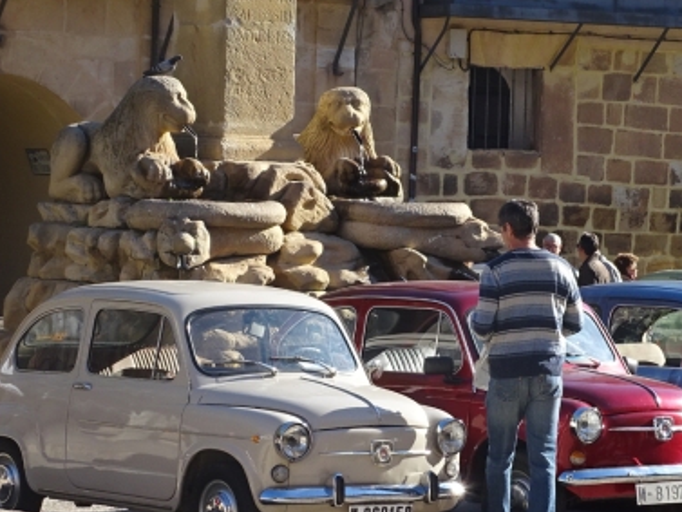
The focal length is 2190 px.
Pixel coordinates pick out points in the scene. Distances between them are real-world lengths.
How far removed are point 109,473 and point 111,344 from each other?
75 cm

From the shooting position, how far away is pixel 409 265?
16467 millimetres

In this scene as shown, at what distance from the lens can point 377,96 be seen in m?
27.3

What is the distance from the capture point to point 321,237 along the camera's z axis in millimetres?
16539

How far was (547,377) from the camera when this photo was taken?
35.2 ft

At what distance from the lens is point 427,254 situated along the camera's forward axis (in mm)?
16664

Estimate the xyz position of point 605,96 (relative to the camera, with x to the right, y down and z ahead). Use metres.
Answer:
(3.40, -2.05, 28.03)

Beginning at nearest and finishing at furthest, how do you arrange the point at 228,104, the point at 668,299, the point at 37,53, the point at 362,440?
the point at 362,440
the point at 668,299
the point at 228,104
the point at 37,53

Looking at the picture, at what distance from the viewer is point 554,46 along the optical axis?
27566mm

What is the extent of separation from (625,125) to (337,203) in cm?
1188

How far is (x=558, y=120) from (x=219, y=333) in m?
16.5

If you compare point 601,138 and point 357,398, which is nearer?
point 357,398

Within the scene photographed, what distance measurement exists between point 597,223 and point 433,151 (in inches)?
95.9

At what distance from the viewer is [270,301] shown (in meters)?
12.0

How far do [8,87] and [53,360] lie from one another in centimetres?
1558

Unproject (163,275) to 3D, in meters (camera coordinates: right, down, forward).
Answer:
(-1.23, 0.14, 15.23)

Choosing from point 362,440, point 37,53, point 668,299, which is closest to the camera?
point 362,440

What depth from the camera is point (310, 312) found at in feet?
39.9

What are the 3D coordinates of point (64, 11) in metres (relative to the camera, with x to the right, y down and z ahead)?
(-3.31, -2.93, 26.50)

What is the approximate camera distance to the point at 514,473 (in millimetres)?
12060

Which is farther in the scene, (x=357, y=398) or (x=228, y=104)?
(x=228, y=104)

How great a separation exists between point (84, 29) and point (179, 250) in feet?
39.5

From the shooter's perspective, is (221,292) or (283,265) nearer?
(221,292)
